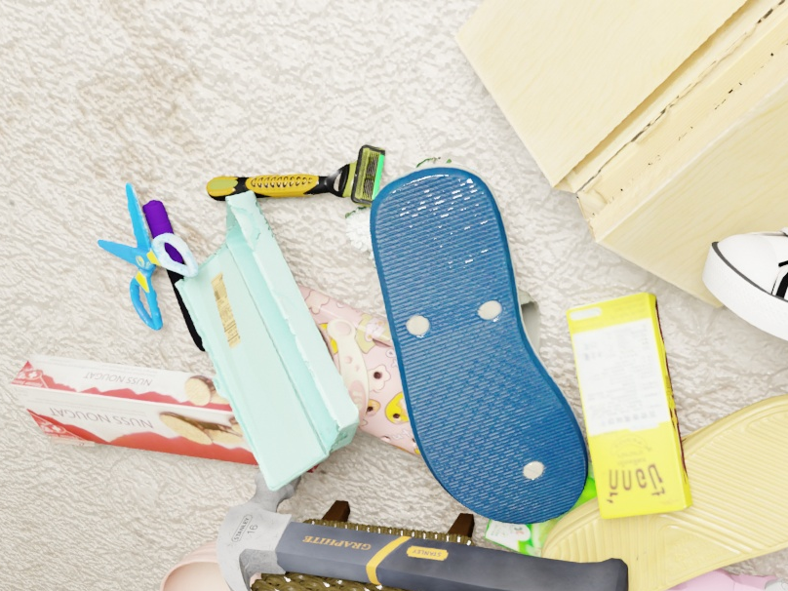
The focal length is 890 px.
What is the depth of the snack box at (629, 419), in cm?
61.8
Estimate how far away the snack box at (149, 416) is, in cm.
77.2
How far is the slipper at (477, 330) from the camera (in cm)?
63.5
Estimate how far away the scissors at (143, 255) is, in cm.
69.5
